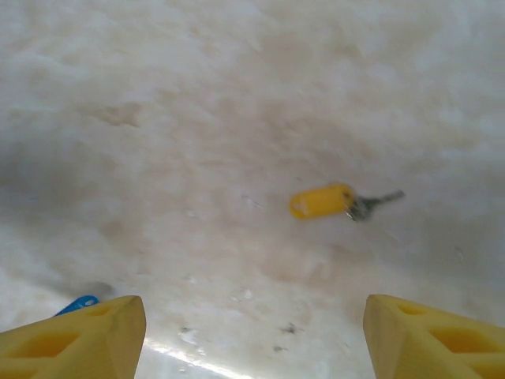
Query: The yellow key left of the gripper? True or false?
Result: false
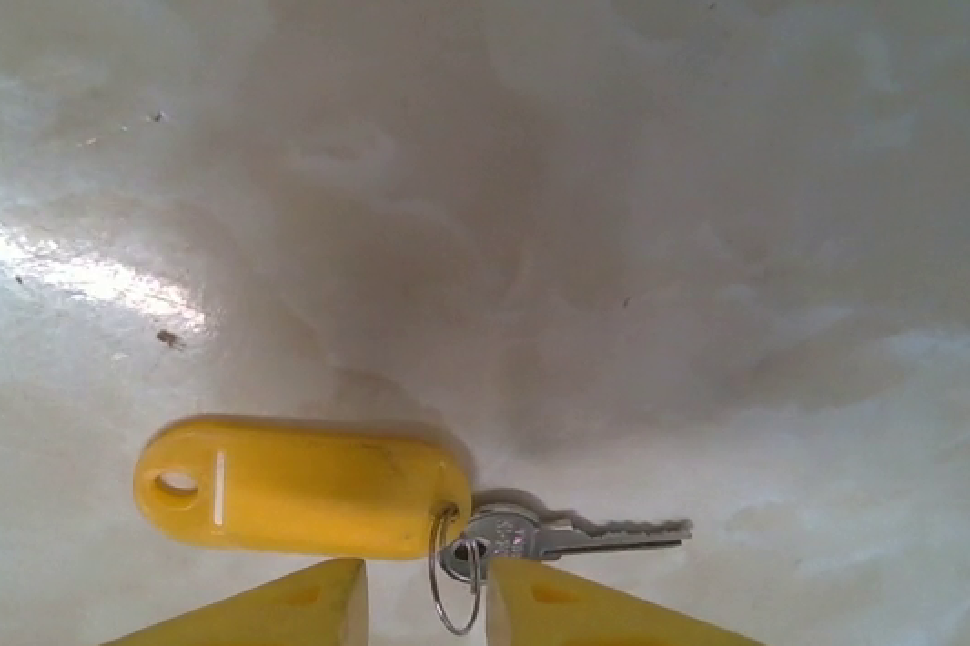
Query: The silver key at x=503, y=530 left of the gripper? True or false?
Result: false
